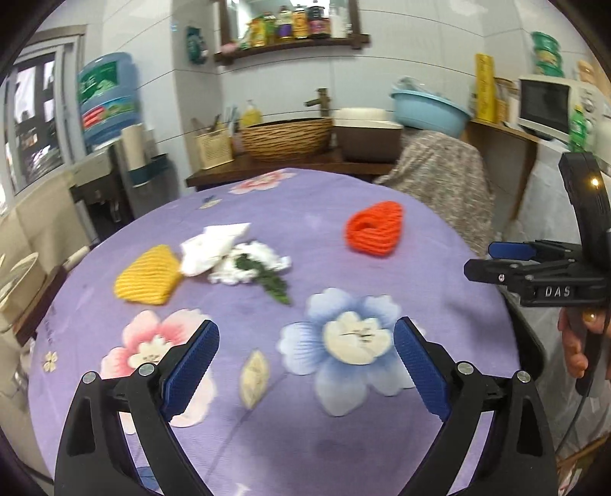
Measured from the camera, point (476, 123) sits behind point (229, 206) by 34.4 centimeters.
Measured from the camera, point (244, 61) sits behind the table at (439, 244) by 55.1 centimeters.
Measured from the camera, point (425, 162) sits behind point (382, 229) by 38.0 centimeters.
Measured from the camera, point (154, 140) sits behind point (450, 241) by 45.6 centimeters.
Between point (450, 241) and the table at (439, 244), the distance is 2.6 centimeters.
